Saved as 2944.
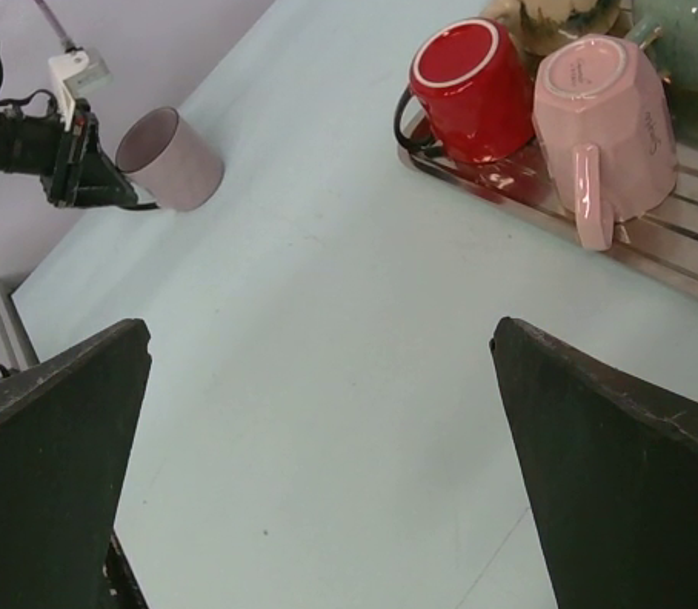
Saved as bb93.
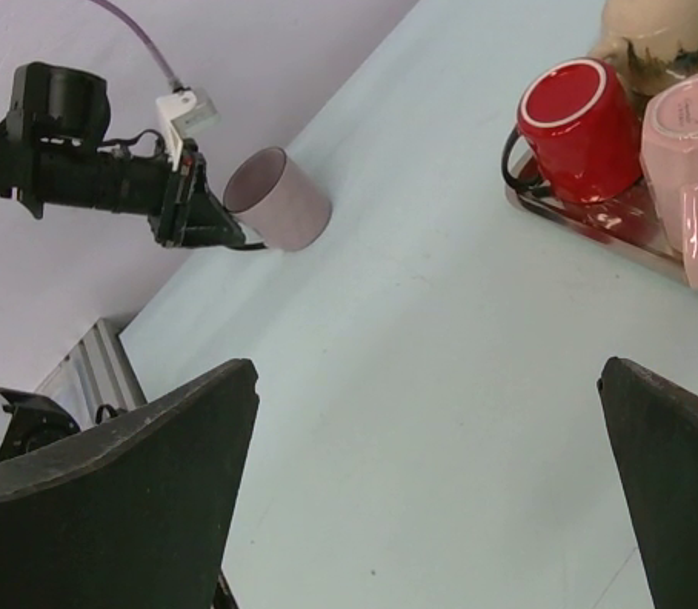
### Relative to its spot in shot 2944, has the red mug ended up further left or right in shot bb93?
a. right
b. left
a. right

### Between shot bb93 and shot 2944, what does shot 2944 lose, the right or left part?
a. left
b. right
a. left

